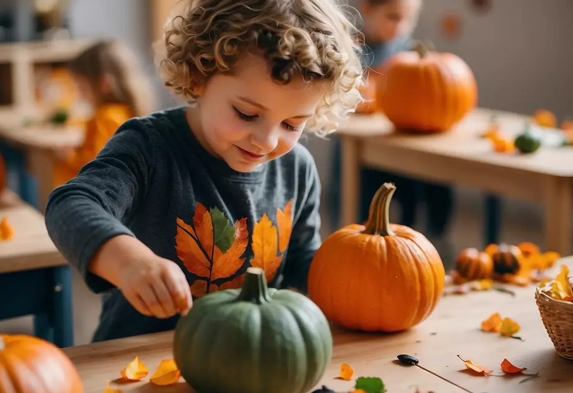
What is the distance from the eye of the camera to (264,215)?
1452mm

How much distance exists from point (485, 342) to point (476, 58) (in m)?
4.07

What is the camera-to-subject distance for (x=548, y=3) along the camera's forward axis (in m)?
4.45

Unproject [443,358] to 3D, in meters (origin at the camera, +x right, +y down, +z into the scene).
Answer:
(0.23, 0.23, 1.15)

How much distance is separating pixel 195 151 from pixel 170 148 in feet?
0.15

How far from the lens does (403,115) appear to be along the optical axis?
307cm

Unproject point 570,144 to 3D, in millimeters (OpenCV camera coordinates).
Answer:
(1015, -186, 2839)

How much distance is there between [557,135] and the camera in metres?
3.01

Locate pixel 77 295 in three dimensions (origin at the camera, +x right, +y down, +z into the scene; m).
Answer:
(-0.97, 0.46, 3.69)

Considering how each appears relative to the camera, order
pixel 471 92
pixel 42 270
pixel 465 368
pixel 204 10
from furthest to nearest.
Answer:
pixel 471 92 > pixel 42 270 > pixel 204 10 > pixel 465 368

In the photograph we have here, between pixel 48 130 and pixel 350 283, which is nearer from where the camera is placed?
pixel 350 283

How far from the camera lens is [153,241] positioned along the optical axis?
4.61 ft

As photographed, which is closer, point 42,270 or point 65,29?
point 42,270

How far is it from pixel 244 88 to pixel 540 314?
59cm

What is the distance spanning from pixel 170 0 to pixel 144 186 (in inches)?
163

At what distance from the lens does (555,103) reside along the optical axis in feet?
14.8

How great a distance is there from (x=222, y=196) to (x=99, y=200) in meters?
0.34

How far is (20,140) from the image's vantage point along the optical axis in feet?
11.2

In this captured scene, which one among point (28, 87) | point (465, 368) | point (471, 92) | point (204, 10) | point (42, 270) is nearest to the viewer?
point (465, 368)

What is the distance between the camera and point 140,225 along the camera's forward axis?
141cm

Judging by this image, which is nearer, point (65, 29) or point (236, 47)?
point (236, 47)

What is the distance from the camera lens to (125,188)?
4.09 ft

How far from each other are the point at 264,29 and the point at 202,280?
0.45 metres
